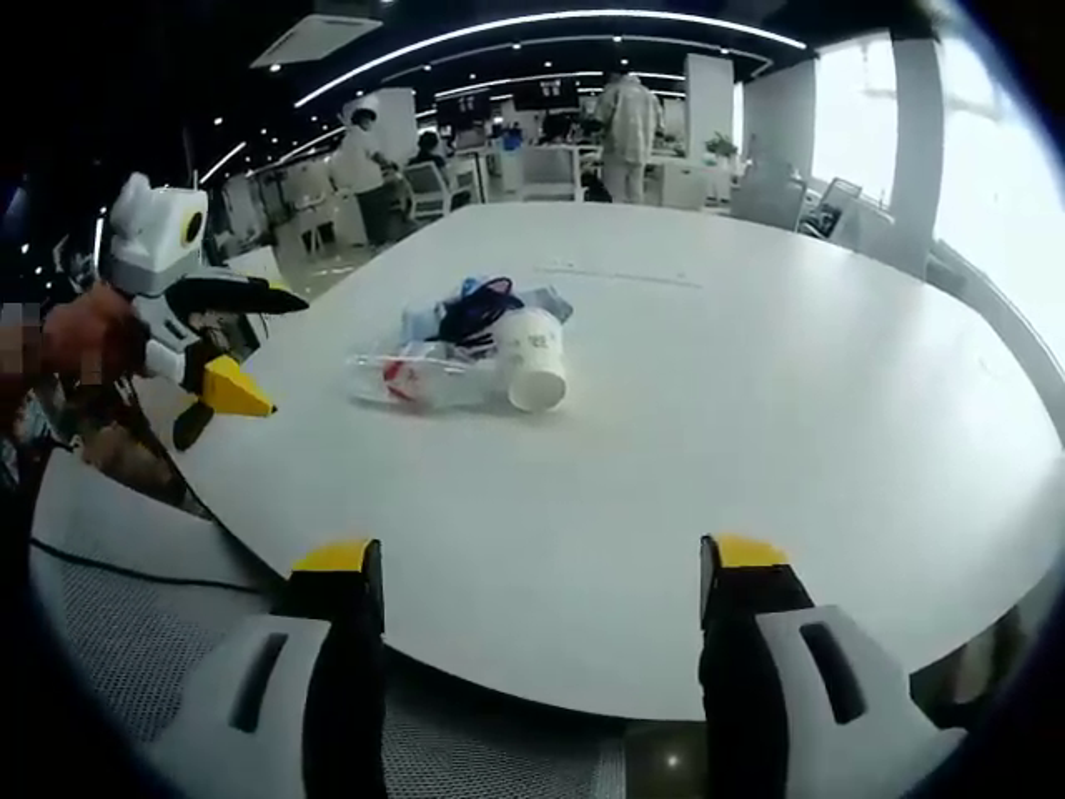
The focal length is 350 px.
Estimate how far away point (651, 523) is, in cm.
23.3
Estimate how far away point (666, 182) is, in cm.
241.4
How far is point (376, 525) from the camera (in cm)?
24.5
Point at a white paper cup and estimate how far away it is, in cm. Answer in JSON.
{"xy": [526, 333], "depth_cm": 32.4}
